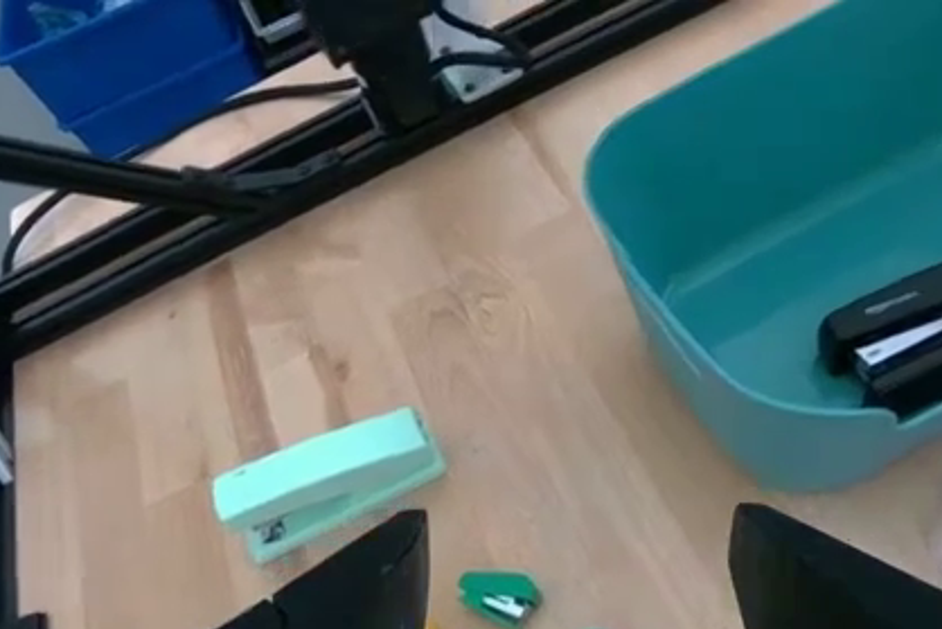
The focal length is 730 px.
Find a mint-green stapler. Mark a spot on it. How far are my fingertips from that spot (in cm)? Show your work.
Where the fingertips would meet: pixel (579, 535), depth ≈ 10.9 cm
Mint-green stapler: pixel (303, 492), depth ≈ 37.8 cm
Forward = object depth − fingertip depth = 37.8 − 10.9 = 26.9 cm
Right of the fingertips ≈ -11.7 cm
Down from the fingertips ≈ 2.4 cm
Total distance = √(forward² + right² + down²) = √(26.9² + (-11.7)² + 2.4²) = 29.4 cm
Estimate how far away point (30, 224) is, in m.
0.614
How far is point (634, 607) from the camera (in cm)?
35.4
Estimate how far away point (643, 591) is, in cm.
35.7
